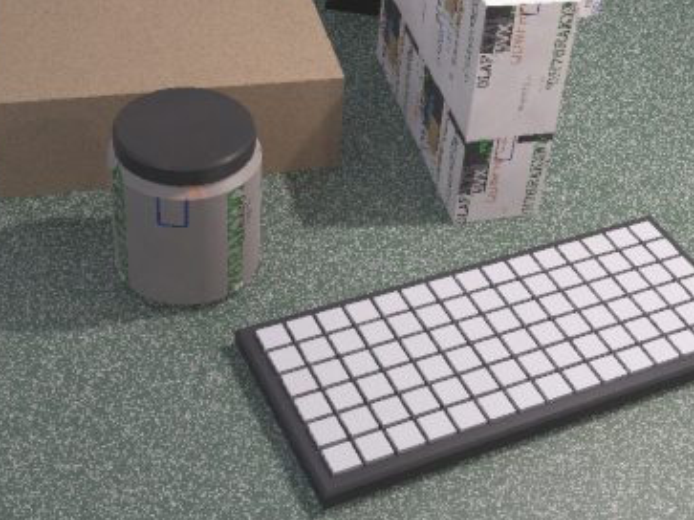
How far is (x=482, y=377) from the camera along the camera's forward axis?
702 millimetres

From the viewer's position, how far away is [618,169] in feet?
2.913

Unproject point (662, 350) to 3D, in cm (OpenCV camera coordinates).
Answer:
(18.8, 5.4, 72.7)

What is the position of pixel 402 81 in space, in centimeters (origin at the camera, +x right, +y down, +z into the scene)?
(4.2, -13.4, 91.3)

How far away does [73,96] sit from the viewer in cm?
78.0

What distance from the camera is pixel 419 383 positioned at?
2.284ft

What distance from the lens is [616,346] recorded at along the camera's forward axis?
0.727 metres

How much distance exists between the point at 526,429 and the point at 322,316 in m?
0.138

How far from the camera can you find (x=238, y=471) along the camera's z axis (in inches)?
26.17

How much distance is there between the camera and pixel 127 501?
64.6 centimetres

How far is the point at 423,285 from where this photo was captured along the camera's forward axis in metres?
0.757

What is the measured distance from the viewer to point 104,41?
32.67 inches

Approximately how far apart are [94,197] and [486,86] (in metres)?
0.273

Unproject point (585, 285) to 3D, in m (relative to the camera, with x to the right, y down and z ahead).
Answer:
(0.150, 0.016, 0.766)
